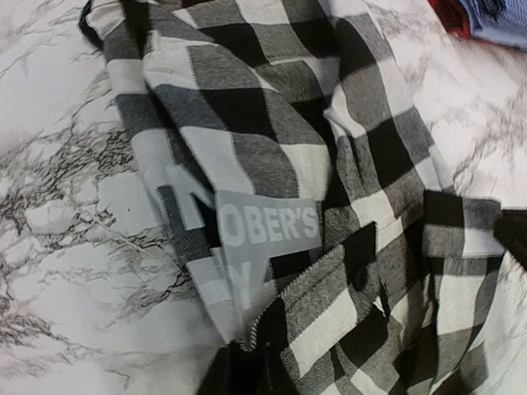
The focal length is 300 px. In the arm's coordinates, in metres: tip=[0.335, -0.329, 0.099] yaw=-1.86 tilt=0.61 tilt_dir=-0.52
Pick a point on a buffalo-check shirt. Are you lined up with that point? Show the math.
Buffalo-check shirt: pixel (262, 93)
Going straight down, the gripper lands at: (226, 311)
Offset right in the image ≈ 0.022 m
Offset up in the image ≈ 0.134 m
Image right, in the arm's axes = (cos(yaw), sin(yaw)) = (cos(-1.86), sin(-1.86)) = (-0.285, -0.958)
Image up, in the arm's axes = (-sin(yaw), cos(yaw)) = (0.958, -0.285)
Move = offset right * image right + offset up * image up = 0.022 * (-0.285, -0.958) + 0.134 * (0.958, -0.285) = (0.122, -0.059) m
Target = tip + move = (0.335, -0.329) + (0.122, -0.059) = (0.457, -0.388) m
Length of the move = sqrt(0.122^2 + (-0.059)^2) = 0.136 m
Lined up (within 0.02 m)? 0.136 >= 0.02, so no
